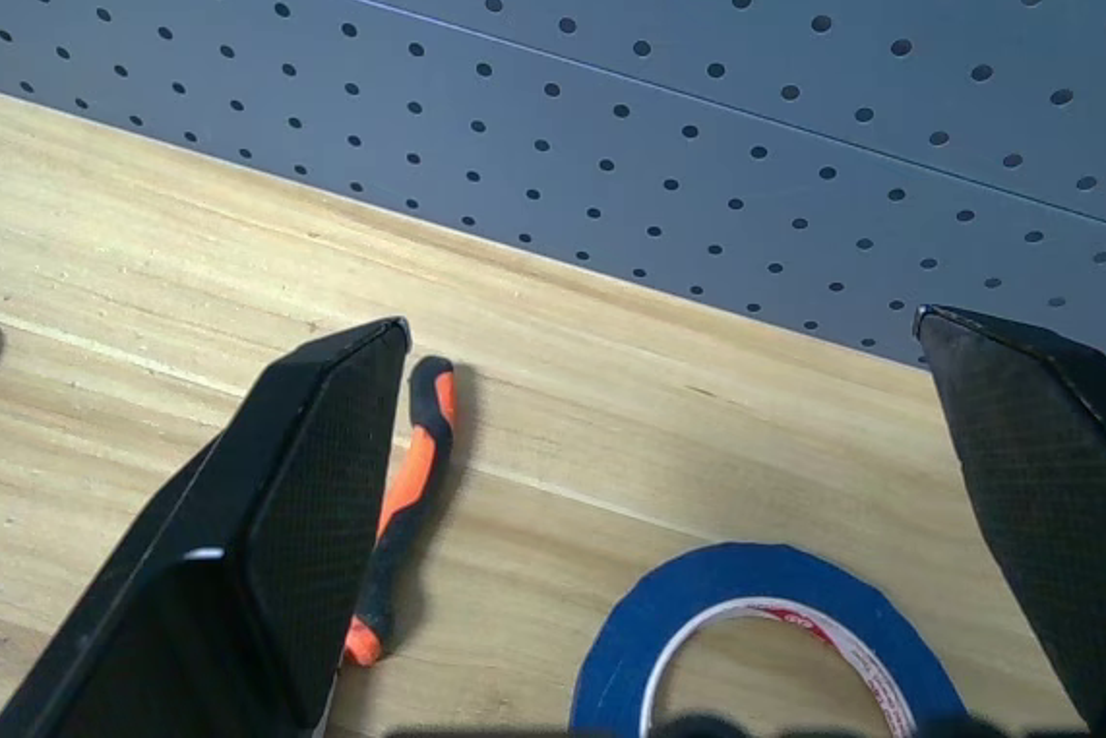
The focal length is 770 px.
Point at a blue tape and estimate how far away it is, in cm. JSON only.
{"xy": [719, 582], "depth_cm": 23.0}
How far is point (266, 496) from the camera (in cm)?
6.3
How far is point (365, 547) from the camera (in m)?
0.084
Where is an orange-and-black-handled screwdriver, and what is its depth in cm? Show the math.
Pixel: (409, 496)
Edges: (368, 666), (444, 359)
Span in pixels = sqrt((444 - 368)**2 + (666 - 359)**2) = 316 px
Physical span ~ 10.0 cm
Distance = focal length * physical span / span in pixels = 770 * 10.0 / 316 = 24.4 cm
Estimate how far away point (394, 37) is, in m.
0.280
